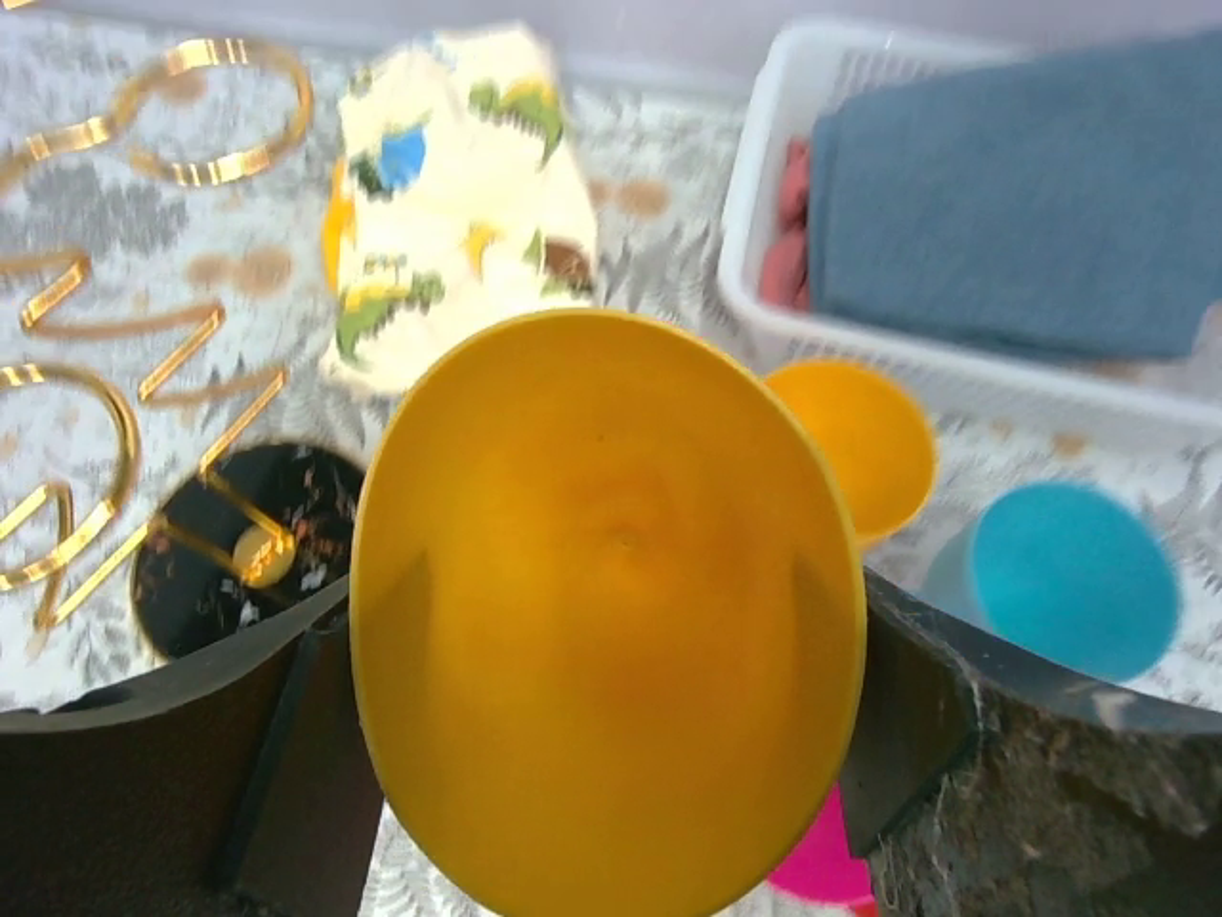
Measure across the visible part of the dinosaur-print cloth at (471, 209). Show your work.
Real size: about 18.5 cm
Endpoints: (329, 209), (592, 209)
Size in the image = 592 - 329 = 263 px
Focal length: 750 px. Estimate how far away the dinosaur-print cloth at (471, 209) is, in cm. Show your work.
Distance from the camera = focal length * real size / size in the image = 750 * 18.5 / 263 = 52.8 cm
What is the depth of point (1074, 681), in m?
0.082
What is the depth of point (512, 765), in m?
0.128
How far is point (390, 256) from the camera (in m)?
0.492
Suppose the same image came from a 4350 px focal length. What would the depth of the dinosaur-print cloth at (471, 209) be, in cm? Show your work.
Distance from the camera = focal length * real size / size in the image = 4350 * 18.5 / 263 = 306.0 cm
